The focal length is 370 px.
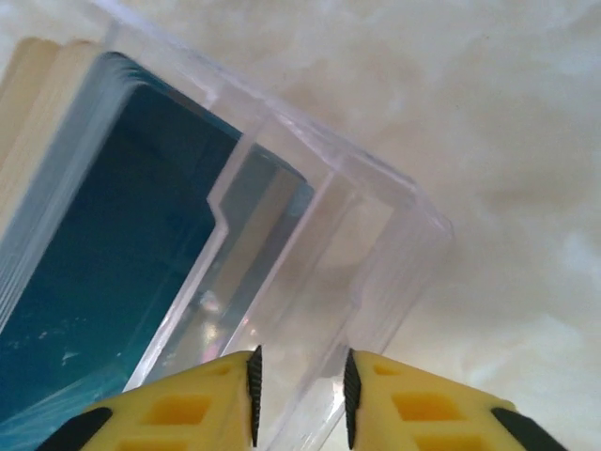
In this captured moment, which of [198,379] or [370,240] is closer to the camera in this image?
[198,379]

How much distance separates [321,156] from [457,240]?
0.05 meters

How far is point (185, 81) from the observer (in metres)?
0.13

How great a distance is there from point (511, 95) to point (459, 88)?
1.5 centimetres

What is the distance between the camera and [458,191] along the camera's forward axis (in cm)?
11.1

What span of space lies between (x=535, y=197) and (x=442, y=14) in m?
0.06

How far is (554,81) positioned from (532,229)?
4.4 centimetres

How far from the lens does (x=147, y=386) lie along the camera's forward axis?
7.2 cm

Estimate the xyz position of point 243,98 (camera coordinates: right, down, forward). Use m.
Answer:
(-0.019, -0.045, 0.126)

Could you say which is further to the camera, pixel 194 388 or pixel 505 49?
pixel 505 49

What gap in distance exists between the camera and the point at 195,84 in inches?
5.08

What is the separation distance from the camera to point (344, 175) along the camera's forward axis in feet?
0.40

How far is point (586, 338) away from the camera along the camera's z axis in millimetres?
104

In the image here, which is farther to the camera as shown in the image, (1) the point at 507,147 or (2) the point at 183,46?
(2) the point at 183,46

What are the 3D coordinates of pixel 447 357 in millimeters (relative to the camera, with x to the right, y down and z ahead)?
(44, 39, 111)

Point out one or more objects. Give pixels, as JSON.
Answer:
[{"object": "credit cards", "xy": [113, 254]}]

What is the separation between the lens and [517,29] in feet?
0.36

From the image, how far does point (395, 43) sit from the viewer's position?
0.12 metres
